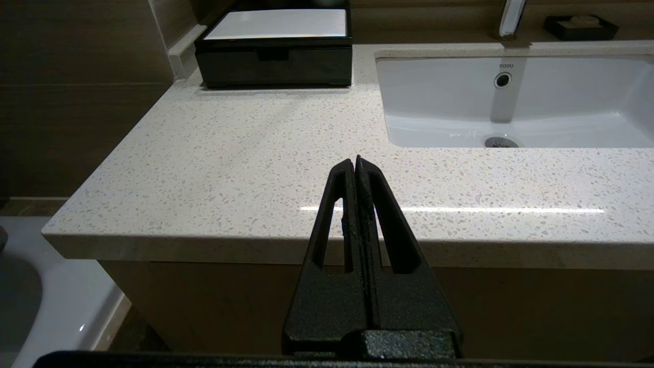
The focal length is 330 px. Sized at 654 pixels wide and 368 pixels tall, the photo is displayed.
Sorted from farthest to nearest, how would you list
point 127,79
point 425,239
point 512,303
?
point 127,79 > point 512,303 > point 425,239

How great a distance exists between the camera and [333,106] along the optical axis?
44.1cm

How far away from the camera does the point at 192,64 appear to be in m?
0.535

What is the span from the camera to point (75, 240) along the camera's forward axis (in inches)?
11.60

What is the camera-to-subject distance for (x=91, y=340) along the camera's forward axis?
1.503 ft

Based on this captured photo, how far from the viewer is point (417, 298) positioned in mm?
76

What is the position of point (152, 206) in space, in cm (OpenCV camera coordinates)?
(-16.2, 1.8, 31.2)

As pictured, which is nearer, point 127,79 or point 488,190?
point 488,190

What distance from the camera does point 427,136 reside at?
630 mm

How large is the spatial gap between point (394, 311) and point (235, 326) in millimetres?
393

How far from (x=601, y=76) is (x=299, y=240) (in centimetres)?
65.3

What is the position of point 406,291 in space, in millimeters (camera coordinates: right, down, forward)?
(19, 25, 78)

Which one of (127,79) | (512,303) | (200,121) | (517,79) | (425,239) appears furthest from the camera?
(517,79)

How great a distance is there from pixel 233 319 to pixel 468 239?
0.938 ft

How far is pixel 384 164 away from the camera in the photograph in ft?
1.129

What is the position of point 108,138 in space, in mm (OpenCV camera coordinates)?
(-388, -87, 593)

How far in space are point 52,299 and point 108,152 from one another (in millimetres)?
263

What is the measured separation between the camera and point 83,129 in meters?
0.585

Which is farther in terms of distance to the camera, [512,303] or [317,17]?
[317,17]

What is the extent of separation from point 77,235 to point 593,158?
502 millimetres

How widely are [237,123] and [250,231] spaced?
0.589 feet

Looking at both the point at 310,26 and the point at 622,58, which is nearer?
the point at 310,26

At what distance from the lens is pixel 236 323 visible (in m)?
0.408
